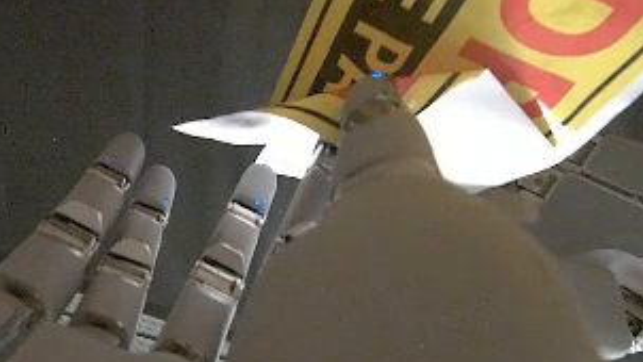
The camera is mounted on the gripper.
Prompt: distance from camera to point column 43, row 145, in cm? A rough figure will do. Say it as you would aloud.
Response: Sixty-four centimetres.

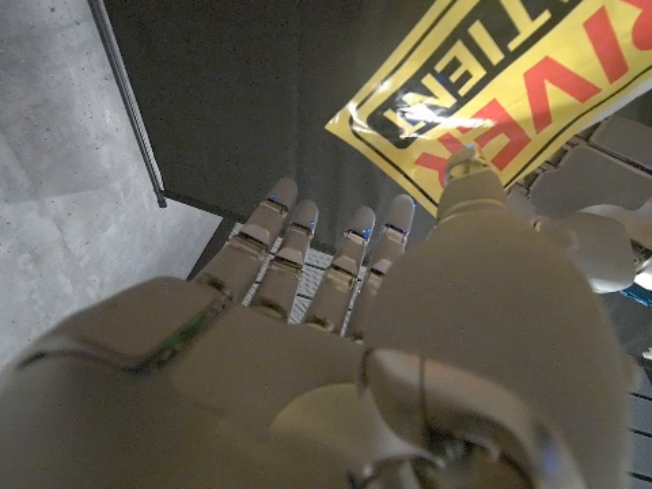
Prompt: distance from camera to point column 50, row 170, in cm? A rough figure will do. Say it as you would aloud.
Response: Sixty-eight centimetres.

